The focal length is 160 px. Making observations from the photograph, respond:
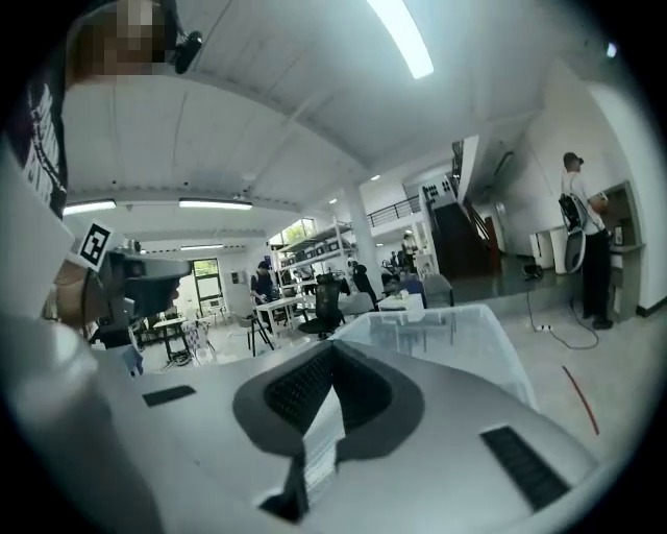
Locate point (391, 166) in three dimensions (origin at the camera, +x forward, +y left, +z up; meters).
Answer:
(2.250, -0.948, 1.607)

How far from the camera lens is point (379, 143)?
201.2cm

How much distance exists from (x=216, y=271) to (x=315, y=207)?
14.206 feet

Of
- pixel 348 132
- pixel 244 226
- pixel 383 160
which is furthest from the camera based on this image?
pixel 244 226

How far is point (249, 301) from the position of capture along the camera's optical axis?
17.508 feet

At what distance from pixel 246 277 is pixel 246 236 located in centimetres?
174.5

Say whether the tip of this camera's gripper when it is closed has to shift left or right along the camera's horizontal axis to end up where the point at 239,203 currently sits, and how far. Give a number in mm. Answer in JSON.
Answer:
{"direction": "left", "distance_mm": 1522}

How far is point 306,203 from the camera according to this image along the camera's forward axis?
3439mm

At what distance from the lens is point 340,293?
2.40 m

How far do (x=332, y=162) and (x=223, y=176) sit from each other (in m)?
1.76

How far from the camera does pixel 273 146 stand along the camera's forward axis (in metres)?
1.71

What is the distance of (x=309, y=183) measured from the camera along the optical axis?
2.84 meters

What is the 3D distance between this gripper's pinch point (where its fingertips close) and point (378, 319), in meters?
0.53

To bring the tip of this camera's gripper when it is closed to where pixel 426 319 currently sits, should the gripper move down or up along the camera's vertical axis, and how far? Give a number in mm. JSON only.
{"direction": "down", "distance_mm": 130}

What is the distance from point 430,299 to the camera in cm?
177.9

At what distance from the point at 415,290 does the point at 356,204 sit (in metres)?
1.77

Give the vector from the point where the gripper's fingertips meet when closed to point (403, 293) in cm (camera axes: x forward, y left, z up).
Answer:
(144.9, -74.5, -25.2)

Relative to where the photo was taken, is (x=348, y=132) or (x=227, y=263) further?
(x=227, y=263)

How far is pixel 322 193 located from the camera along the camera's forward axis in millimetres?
3121

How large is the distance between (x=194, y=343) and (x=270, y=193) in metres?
3.26

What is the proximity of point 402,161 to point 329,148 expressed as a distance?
1202mm

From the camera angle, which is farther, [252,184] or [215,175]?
[252,184]

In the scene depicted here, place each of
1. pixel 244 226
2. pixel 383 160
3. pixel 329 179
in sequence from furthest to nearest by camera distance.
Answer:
1. pixel 244 226
2. pixel 329 179
3. pixel 383 160

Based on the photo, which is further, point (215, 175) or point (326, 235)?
point (326, 235)

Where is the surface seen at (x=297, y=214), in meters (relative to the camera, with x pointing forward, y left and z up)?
(3.720, 0.881, 1.235)

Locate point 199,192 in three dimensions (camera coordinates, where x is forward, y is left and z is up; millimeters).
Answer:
(2026, 2236, 1206)

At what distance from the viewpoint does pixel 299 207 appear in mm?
3634
